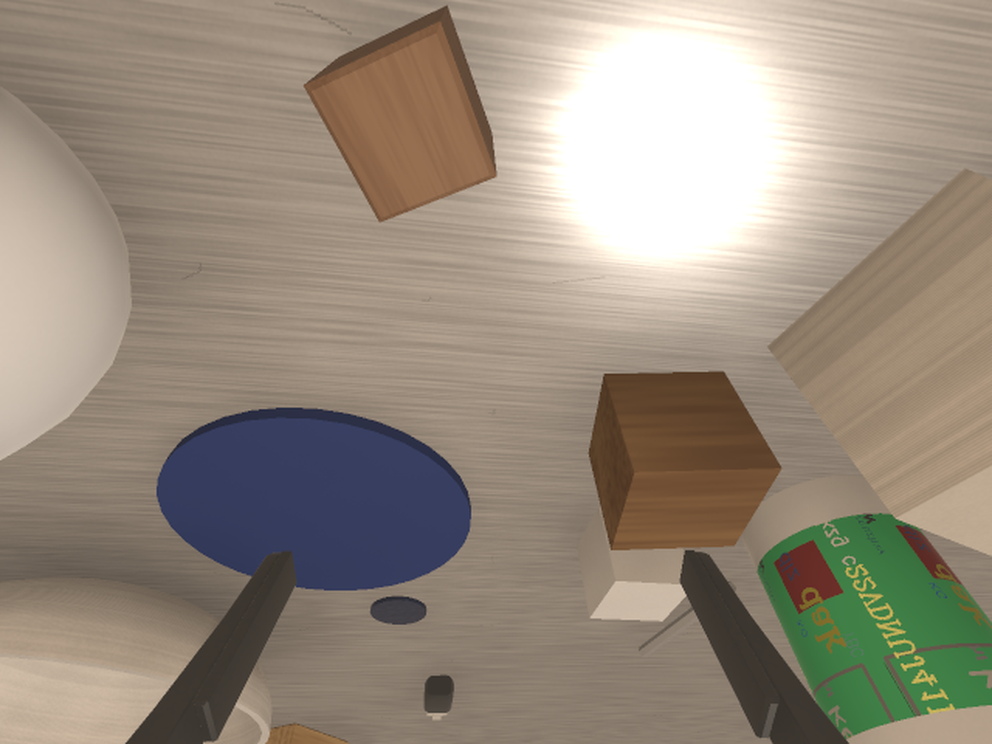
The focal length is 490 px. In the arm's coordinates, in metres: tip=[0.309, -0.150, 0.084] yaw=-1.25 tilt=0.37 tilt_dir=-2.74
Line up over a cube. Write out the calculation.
Cube: pixel (676, 461)
Where the gripper would land: (483, 363)
Error right in the picture ≈ 0.042 m
Error up in the picture ≈ -0.003 m
Picture right, in the arm's axes = (cos(yaw), sin(yaw)) = (cos(-1.25), sin(-1.25)) = (0.315, -0.949)
Picture up, in the arm's axes = (-sin(yaw), cos(yaw)) = (0.949, 0.315)
Move = error right × picture right + error up × picture up = 0.042 × (0.315, -0.949) + (-0.003) × (0.949, 0.315) = (0.010, -0.041) m
Goal = tip + move = (0.309, -0.150) + (0.010, -0.041) = (0.319, -0.191) m
Distance to move = √(0.010² + (-0.041)²) = 0.042 m
Already lined up (within 0.02 m)? 0.042 ≥ 0.02, so no
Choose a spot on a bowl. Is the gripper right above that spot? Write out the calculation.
Bowl: pixel (109, 642)
Where the gripper would land: (483, 363)
Error right in the picture ≈ -0.116 m
Error up in the picture ≈ -0.082 m
Picture right, in the arm's axes = (cos(yaw), sin(yaw)) = (cos(-1.25), sin(-1.25)) = (0.315, -0.949)
Picture up, in the arm's axes = (-sin(yaw), cos(yaw)) = (0.949, 0.315)
Move = error right × picture right + error up × picture up = -0.116 × (0.315, -0.949) + (-0.082) × (0.949, 0.315) = (-0.114, 0.084) m
Goal = tip + move = (0.309, -0.150) + (-0.114, 0.084) = (0.195, -0.066) m
Distance to move = √((-0.114)² + 0.084²) = 0.142 m
Lined up (within 0.02 m)? 0.142 ≥ 0.02, so no
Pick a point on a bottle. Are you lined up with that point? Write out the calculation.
Bottle: pixel (873, 616)
Where the gripper would land: (483, 363)
Error right in the picture ≈ 0.107 m
Error up in the picture ≈ -0.056 m
Picture right, in the arm's axes = (cos(yaw), sin(yaw)) = (cos(-1.25), sin(-1.25)) = (0.315, -0.949)
Picture up, in the arm's axes = (-sin(yaw), cos(yaw)) = (0.949, 0.315)
Move = error right × picture right + error up × picture up = 0.107 × (0.315, -0.949) + (-0.056) × (0.949, 0.315) = (-0.019, -0.119) m
Goal = tip + move = (0.309, -0.150) + (-0.019, -0.119) = (0.290, -0.269) m
Distance to move = √((-0.019)² + (-0.119)²) = 0.121 m
Lined up (within 0.02 m)? 0.121 ≥ 0.02, so no
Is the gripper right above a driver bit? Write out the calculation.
Driver bit: pixel (671, 631)
Where the gripper would land: (483, 363)
Error right in the picture ≈ 0.091 m
Error up in the picture ≈ -0.167 m
Picture right, in the arm's axes = (cos(yaw), sin(yaw)) = (cos(-1.25), sin(-1.25)) = (0.315, -0.949)
Picture up, in the arm's axes = (-sin(yaw), cos(yaw)) = (0.949, 0.315)
Move = error right × picture right + error up × picture up = 0.091 × (0.315, -0.949) + (-0.167) × (0.949, 0.315) = (-0.130, -0.139) m
Goal = tip + move = (0.309, -0.150) + (-0.130, -0.139) = (0.179, -0.289) m
Distance to move = √((-0.130)² + (-0.139)²) = 0.190 m
Lined up (within 0.02 m)? 0.190 ≥ 0.02, so no
